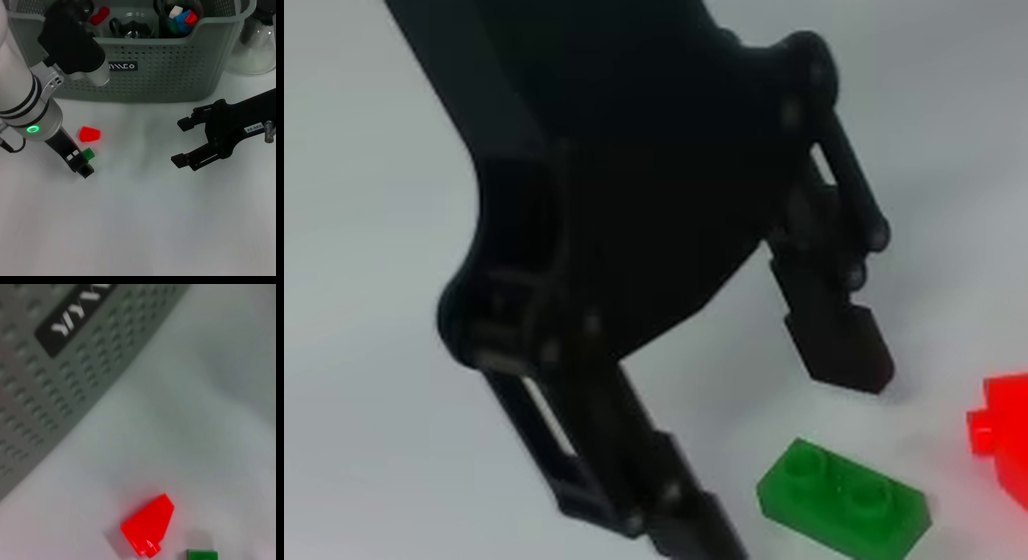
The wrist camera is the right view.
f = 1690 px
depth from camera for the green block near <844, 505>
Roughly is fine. 34 centimeters.
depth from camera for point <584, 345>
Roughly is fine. 28 centimeters.
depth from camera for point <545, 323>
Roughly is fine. 27 centimeters.
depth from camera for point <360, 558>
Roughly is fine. 37 centimeters.
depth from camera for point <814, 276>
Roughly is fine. 34 centimeters.
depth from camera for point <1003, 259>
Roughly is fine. 39 centimeters.
